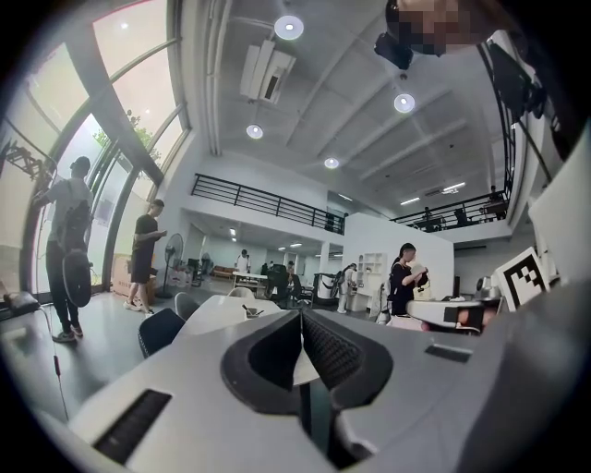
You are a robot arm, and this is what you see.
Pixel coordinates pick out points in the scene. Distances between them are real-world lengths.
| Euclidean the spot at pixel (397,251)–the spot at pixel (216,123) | 20.3 feet |
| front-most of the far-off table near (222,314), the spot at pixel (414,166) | the far-off table near (222,314) |
